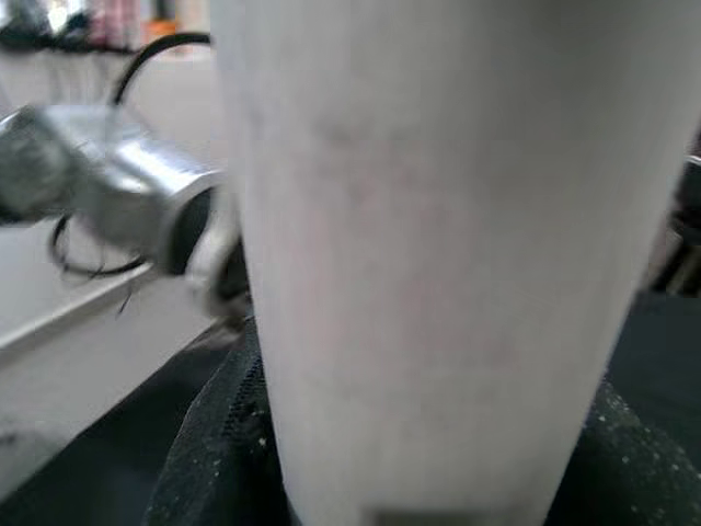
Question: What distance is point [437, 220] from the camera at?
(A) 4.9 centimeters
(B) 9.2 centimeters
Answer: (A)

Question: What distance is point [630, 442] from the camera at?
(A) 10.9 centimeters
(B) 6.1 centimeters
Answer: (B)

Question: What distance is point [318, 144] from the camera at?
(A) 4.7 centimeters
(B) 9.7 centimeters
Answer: (A)

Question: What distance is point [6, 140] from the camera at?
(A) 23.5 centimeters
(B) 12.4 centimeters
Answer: (A)

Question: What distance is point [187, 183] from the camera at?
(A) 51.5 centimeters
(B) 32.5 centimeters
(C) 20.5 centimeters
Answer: (C)

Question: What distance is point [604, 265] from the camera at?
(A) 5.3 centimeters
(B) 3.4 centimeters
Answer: (A)

